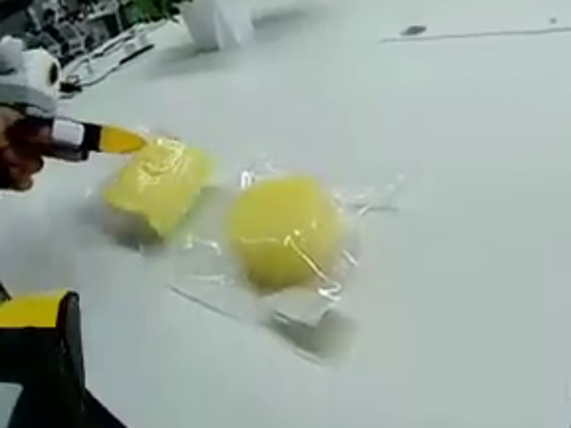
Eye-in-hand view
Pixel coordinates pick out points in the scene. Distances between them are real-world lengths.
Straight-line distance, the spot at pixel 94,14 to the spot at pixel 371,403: 617.7 centimeters.
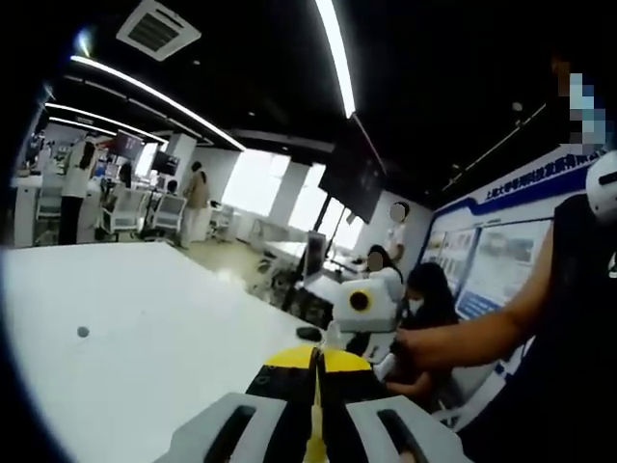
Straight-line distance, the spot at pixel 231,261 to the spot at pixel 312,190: 251.0 centimeters.
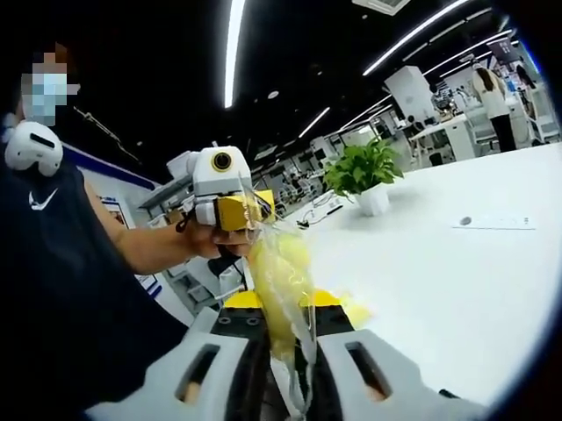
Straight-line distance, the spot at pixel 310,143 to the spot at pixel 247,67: 359.3 centimeters.
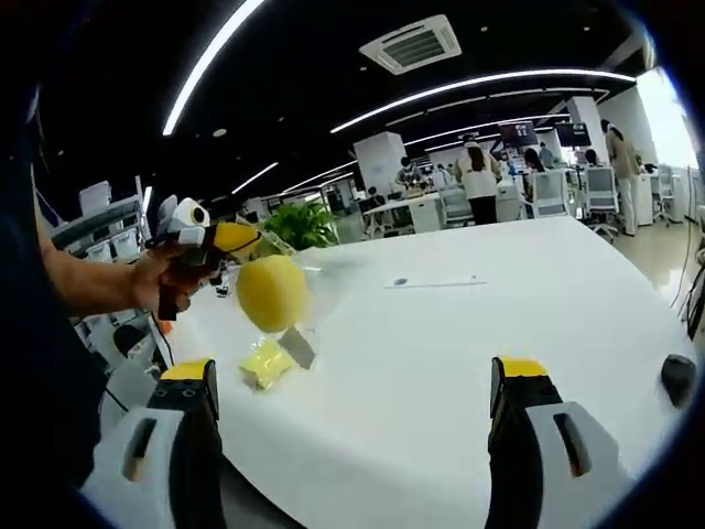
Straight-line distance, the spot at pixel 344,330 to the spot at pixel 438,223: 293.3 centimeters.
